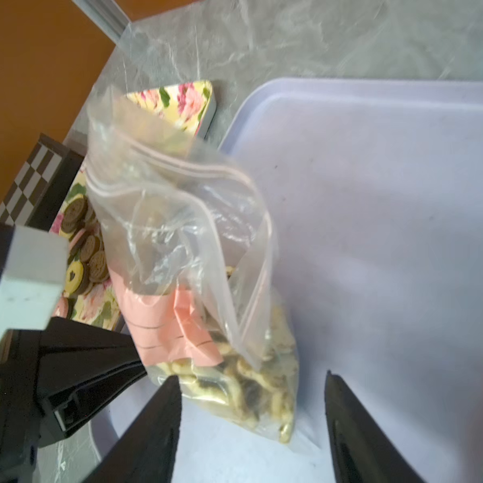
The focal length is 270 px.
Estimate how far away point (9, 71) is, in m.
0.47
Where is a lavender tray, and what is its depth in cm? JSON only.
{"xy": [419, 209], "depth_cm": 15.0}
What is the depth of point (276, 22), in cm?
27.8
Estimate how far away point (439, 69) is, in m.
0.17
